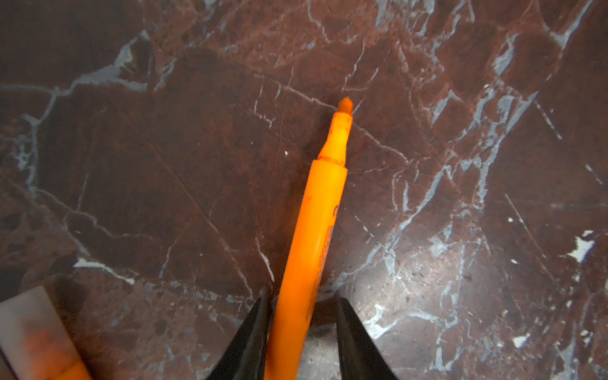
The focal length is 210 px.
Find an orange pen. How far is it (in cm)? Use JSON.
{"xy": [326, 182], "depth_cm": 8.4}
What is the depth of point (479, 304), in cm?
10.1
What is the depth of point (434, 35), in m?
0.095
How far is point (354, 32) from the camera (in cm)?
9.3
